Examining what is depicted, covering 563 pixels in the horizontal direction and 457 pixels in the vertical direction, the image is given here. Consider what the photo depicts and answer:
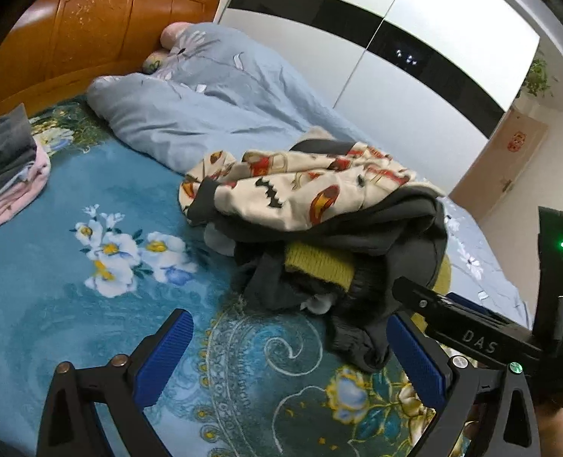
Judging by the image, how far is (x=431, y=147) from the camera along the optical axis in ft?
3.982

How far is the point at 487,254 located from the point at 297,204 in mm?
964

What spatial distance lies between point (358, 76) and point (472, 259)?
1191 mm

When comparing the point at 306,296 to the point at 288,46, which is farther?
the point at 288,46

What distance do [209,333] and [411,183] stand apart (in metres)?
0.286

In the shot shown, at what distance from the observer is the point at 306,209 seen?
8.93 inches

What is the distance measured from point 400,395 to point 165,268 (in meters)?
0.378

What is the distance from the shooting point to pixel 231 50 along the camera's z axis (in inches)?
25.35

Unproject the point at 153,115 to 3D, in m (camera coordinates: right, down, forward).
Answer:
(-0.285, -0.255, 0.422)

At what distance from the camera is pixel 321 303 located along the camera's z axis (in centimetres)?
28.7

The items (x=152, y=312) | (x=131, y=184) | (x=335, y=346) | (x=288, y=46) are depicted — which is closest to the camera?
(x=152, y=312)

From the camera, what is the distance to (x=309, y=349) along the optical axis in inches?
10.50

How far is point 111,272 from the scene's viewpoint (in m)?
0.242

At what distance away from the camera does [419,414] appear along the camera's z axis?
0.705 feet

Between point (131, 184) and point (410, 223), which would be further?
point (131, 184)

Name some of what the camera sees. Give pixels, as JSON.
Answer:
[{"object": "floral bedspread", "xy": [75, 316]}]

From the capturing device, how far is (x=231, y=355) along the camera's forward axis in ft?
0.751

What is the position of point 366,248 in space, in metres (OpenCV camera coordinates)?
(0.094, 0.022, 0.247)
